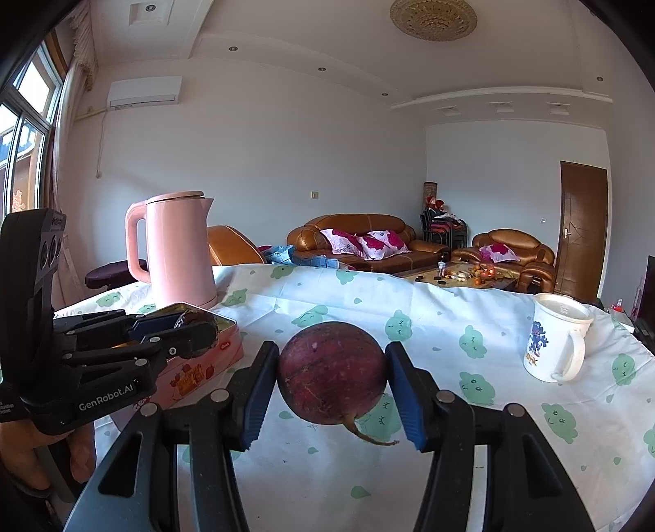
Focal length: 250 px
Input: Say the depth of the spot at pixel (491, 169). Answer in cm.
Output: Approximately 325 centimeters
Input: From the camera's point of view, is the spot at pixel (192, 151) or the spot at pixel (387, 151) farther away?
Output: The spot at pixel (387, 151)
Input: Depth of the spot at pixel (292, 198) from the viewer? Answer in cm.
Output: Approximately 282 centimeters
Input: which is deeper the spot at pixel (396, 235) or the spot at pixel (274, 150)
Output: The spot at pixel (396, 235)
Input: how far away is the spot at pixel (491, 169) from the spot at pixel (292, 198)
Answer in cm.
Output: Approximately 328 centimeters
